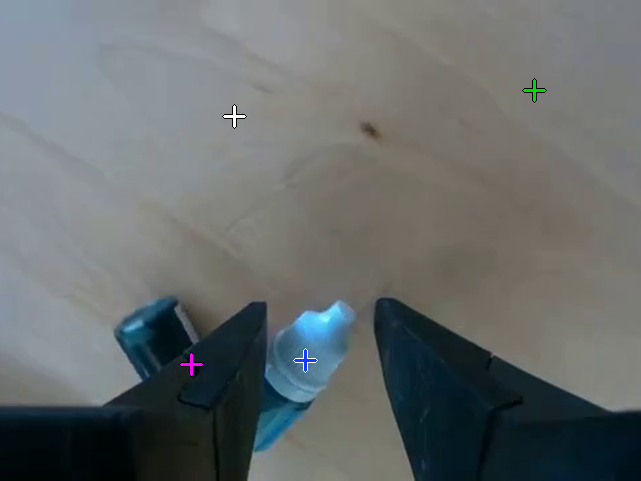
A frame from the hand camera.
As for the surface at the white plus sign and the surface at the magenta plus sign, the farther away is the surface at the white plus sign.
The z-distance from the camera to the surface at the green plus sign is 9 cm.
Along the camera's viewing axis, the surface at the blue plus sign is 11 cm out.
